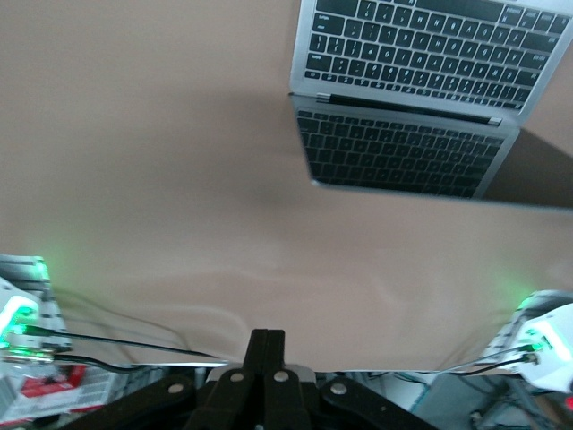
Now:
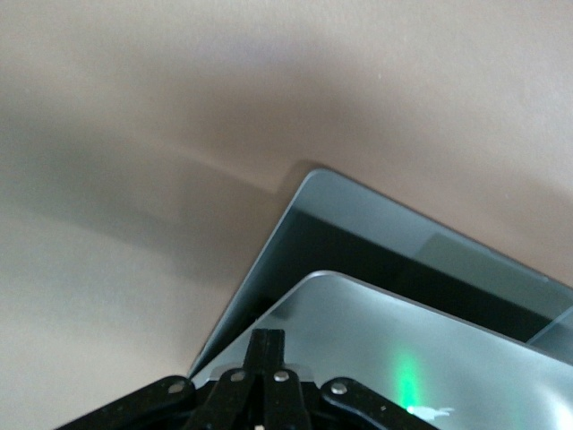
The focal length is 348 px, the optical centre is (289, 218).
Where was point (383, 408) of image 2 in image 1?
on the gripper
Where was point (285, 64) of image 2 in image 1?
out of view
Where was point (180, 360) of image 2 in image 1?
[281, 65]
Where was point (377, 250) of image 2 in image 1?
out of view
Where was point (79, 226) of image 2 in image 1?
out of view
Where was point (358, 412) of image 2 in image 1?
on the gripper
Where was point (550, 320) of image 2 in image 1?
out of view
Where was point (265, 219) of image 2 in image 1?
out of view
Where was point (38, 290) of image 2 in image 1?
[182, 19]
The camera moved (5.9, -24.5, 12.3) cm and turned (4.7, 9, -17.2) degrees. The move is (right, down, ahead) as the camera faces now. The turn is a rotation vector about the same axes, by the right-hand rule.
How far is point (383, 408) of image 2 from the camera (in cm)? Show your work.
In image 1: it moves with the camera, so can't triangulate
Estimated depth ≈ 10.0 cm
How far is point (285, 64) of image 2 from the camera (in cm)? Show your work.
In image 1: out of view, so can't triangulate
Estimated depth ≈ 15.6 cm
